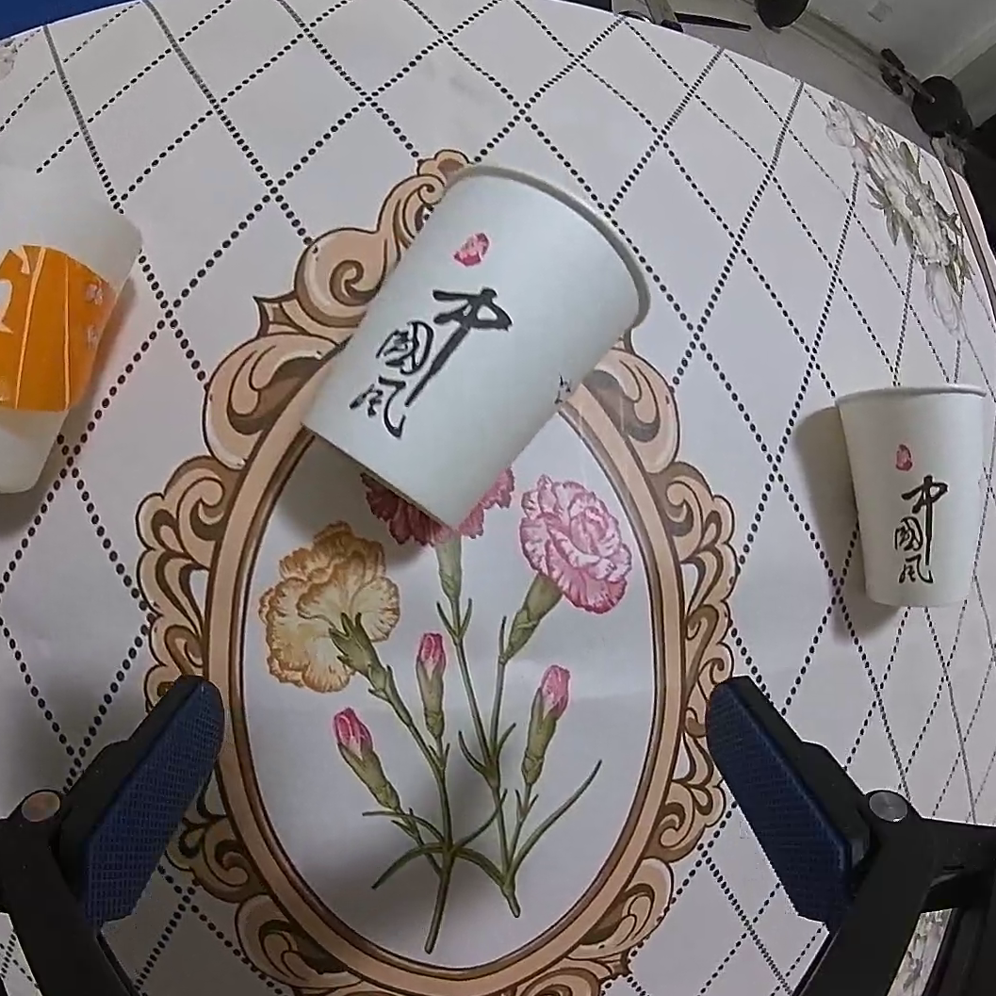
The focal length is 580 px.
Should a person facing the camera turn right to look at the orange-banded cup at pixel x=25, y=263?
Yes
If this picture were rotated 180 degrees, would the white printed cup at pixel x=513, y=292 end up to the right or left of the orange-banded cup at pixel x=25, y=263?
Left
